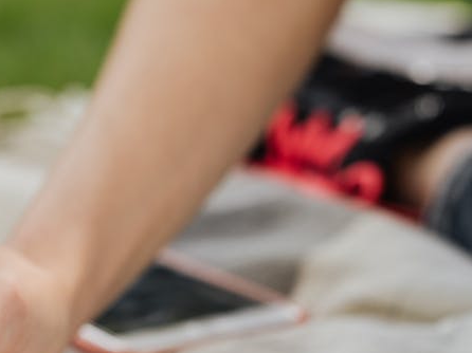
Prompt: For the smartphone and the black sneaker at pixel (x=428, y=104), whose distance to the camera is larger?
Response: The black sneaker

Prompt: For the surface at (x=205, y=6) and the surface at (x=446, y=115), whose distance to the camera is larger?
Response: The surface at (x=446, y=115)

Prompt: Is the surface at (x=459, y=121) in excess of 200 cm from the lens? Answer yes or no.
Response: No

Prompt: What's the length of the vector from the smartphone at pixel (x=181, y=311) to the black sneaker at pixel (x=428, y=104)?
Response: Around 26.9 cm

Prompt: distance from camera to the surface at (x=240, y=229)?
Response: Around 86.2 cm

